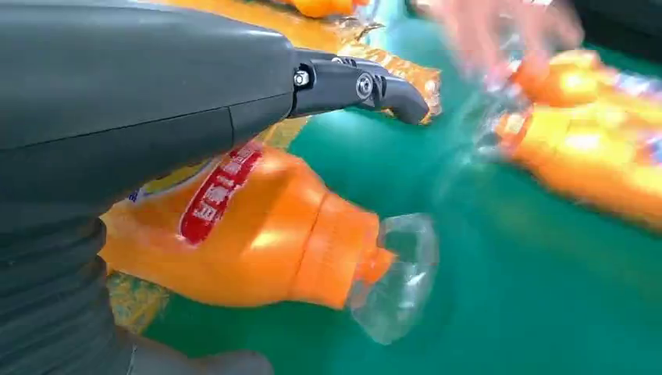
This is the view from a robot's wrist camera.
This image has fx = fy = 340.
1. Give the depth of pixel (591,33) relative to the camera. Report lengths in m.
That's 0.561 metres.
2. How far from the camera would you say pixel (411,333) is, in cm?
About 18.0 centimetres.
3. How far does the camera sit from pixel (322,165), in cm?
That's 27.1 centimetres.
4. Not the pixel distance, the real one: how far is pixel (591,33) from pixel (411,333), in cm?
Close to 64.5 centimetres.
